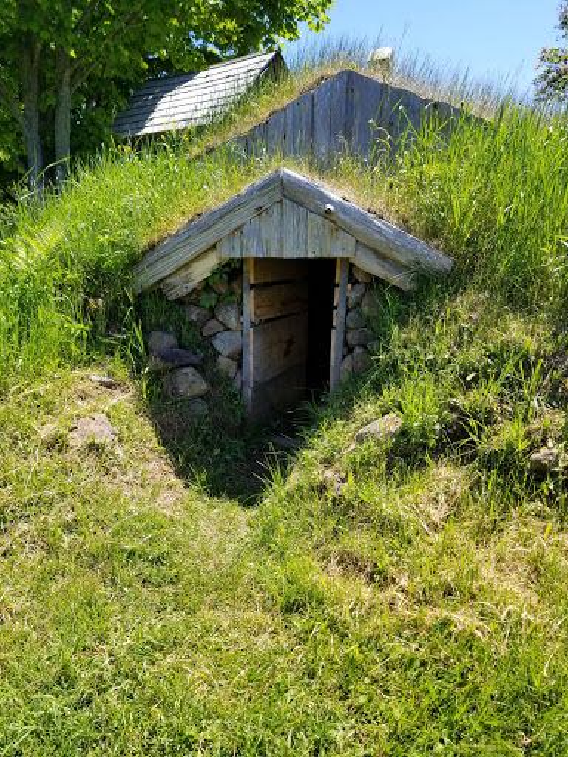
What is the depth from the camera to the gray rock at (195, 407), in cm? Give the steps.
Opposite edges: (186, 408), (207, 408)
Actual size parallel to the image plane ≈ 18.5 cm
Size in the image = 207 − 186 = 21 px
Focal length ≈ 530 px
Distance = focal length × actual size ÷ size in the image = 530 × 18.5 ÷ 21 = 466.9 cm
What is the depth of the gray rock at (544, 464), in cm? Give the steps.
Opposite edges: (528, 462), (558, 462)
Actual size parallel to the image plane ≈ 17.3 cm
Size in the image = 558 − 528 = 30 px
Distance = focal length × actual size ÷ size in the image = 530 × 17.3 ÷ 30 = 305.6 cm
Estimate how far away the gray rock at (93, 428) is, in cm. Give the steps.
Opposite edges: (69, 435), (116, 430)
Actual size parallel to the image plane ≈ 33.0 cm
Size in the image = √((116 − 69)² + (435 − 430)²) = 47 px
Distance = focal length × actual size ÷ size in the image = 530 × 33.0 ÷ 47 = 372.1 cm
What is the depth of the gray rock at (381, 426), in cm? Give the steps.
Opposite edges: (356, 441), (401, 418)
Actual size parallel to the image plane ≈ 32.7 cm
Size in the image = √((401 − 356)² + (441 − 418)²) = 51 px
Distance = focal length × actual size ÷ size in the image = 530 × 32.7 ÷ 51 = 339.8 cm
